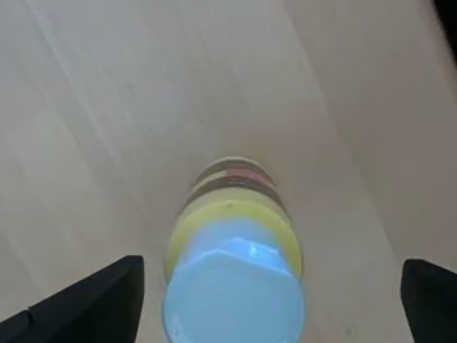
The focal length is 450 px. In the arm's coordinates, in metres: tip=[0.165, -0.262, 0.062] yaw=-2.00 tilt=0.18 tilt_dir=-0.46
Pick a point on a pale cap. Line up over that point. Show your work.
Pale cap: at (233, 284)
Spot straight below the gripper: (271, 276)
Error right in the picture ≈ -0.010 m
Error up in the picture ≈ 0.009 m
Picture right, in the arm's axes = (cos(yaw), sin(yaw)) = (cos(-2.00), sin(-2.00)) = (-0.416, -0.909)
Picture up, in the arm's axes = (-sin(yaw), cos(yaw)) = (0.909, -0.416)
Move = error right · picture right + error up · picture up = -0.010 · (-0.416, -0.909) + 0.009 · (0.909, -0.416) = (0.012, 0.005) m
Goal = tip + move = (0.165, -0.262) + (0.012, 0.005) = (0.177, -0.257) m
Length of the move = √(0.012² + 0.005²) = 0.013 m
Lined up before the move (within 0.02 m)? 0.013 < 0.02, so yes
